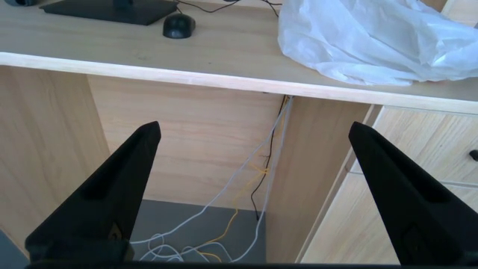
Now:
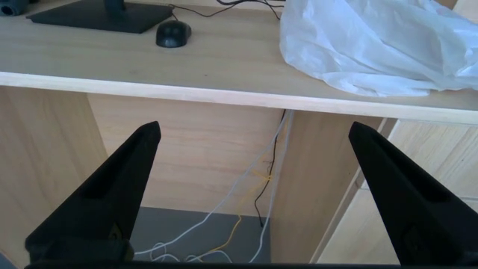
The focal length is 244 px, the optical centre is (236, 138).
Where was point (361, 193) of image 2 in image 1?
[350, 176]
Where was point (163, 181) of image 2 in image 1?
[161, 174]
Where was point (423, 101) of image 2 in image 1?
[406, 90]
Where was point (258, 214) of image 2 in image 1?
[254, 208]
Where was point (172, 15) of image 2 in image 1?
[177, 9]
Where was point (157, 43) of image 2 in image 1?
[163, 34]
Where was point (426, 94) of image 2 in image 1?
[409, 84]
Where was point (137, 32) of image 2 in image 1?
[144, 24]
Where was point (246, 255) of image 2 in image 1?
[242, 246]
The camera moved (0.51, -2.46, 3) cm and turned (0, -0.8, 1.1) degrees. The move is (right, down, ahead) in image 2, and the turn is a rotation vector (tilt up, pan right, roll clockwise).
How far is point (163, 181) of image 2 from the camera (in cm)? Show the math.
Same point in image 1: (161, 174)
Lens distortion: small
Corrected for the turn = (161, 174) rotated by (0, 0.8, -1.1) degrees = (165, 175)
Disparity in y = 175 - 181 = -6 px, too small to triangulate
Estimated depth ~ 107.8 cm
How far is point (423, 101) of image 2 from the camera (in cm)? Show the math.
Same point in image 1: (406, 90)
Lens distortion: small
Corrected for the turn = (406, 90) rotated by (0, 0.8, -1.1) degrees = (410, 86)
Disparity in y = 86 - 101 = -15 px
Pixels from centre = 86 - 138 = -52 px
Depth = (focal length * move down - pixels from centre * move ahead) / disparity = (244 * (-2.46) - (-52) * 3) / (-15) = (-600.24 - (-156)) / (-15) = -444.24 / (-15) = 29.6 cm
